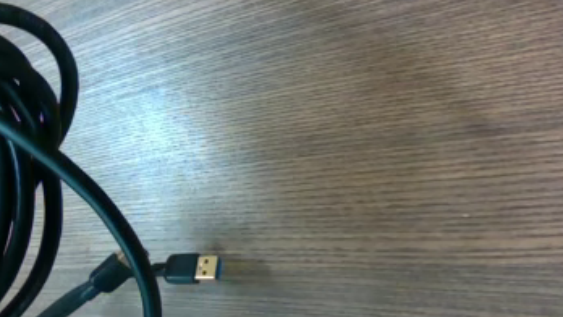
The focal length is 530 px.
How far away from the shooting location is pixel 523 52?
22.4cm

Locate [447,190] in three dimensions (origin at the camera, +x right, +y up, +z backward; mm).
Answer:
(67, -14, -233)

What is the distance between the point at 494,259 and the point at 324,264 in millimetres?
70

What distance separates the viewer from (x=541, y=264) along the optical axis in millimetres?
220

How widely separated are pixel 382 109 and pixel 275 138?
5.2 centimetres

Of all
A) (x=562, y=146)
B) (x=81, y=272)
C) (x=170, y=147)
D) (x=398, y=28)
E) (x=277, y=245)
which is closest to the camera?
(x=562, y=146)

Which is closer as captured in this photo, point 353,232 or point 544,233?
point 544,233

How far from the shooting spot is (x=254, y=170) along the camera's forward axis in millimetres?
267

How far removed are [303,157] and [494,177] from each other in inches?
3.15

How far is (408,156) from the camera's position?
239mm

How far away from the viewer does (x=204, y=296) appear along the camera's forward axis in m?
0.28

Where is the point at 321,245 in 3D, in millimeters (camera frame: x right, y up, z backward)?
(18, -41, -253)

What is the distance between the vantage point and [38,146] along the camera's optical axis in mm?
136

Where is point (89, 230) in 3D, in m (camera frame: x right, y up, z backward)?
(-0.119, -0.045, -0.312)

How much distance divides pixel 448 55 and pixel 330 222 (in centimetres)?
8.6

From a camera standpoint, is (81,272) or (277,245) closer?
(277,245)

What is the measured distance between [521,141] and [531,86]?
2.1 centimetres

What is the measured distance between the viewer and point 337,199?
0.25 meters

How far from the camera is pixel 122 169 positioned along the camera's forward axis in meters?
0.30

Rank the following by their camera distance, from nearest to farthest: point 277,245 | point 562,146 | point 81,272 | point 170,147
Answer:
point 562,146 < point 277,245 < point 170,147 < point 81,272

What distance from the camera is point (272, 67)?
0.26 metres

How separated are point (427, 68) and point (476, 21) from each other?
0.080 ft

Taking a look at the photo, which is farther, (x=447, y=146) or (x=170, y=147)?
(x=170, y=147)
